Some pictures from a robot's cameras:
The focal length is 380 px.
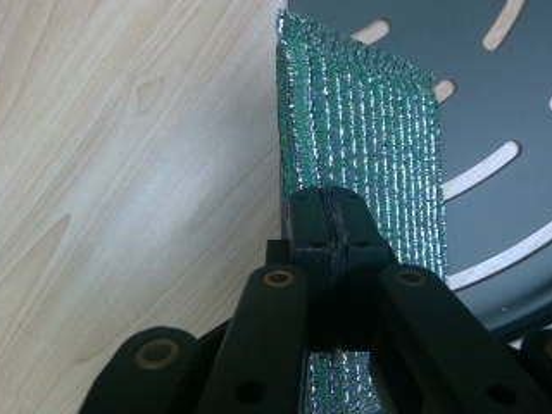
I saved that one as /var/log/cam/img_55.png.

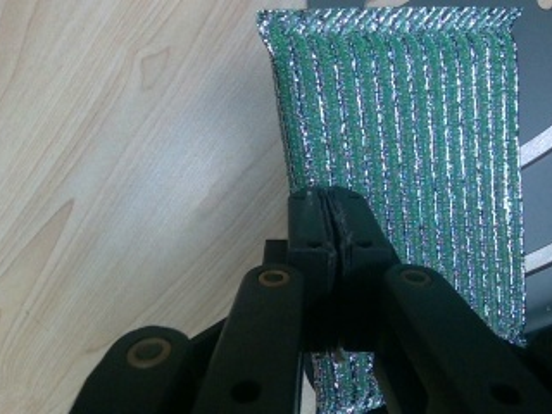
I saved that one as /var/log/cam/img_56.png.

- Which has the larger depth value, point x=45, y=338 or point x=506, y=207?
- point x=45, y=338
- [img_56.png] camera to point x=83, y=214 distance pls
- 18.2 centimeters
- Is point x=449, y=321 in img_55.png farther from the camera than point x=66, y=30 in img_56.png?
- nope
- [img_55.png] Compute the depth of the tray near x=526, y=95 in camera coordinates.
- 16.3 centimeters
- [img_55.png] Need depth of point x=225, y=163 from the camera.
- 18.3 centimeters
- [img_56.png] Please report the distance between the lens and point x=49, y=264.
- 18.8 centimeters
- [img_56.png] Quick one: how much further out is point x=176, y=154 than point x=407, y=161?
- 5.3 centimeters
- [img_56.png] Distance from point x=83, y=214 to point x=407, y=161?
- 15.0 centimeters
